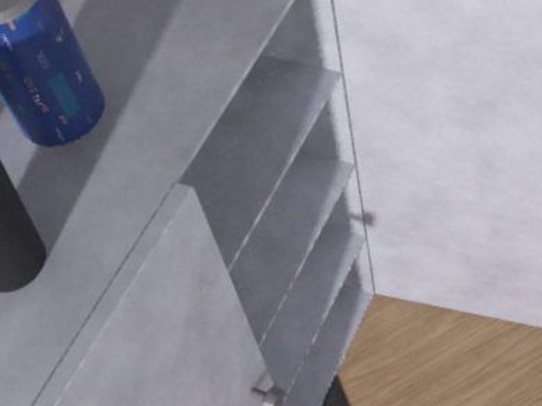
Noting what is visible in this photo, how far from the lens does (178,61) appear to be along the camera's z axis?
64.9 centimetres

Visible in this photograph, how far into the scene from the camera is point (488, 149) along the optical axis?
2.719 feet

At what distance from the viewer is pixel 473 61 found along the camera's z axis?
745 millimetres

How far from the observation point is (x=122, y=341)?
543 mm

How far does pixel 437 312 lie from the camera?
110.2 centimetres

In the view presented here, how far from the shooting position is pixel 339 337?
3.602ft

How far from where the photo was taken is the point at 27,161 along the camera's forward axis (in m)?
0.61

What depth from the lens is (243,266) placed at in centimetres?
85.9

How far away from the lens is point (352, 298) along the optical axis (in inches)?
44.46
